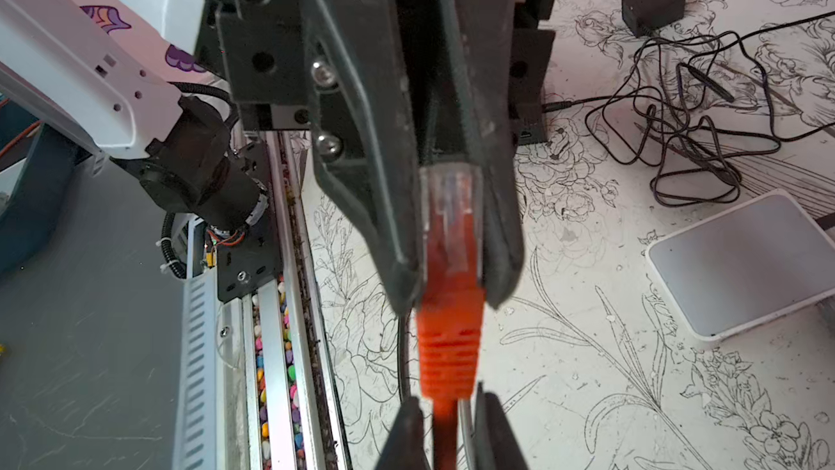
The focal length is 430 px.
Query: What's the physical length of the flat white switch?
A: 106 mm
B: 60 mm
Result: A
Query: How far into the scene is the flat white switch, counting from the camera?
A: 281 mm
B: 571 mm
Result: A
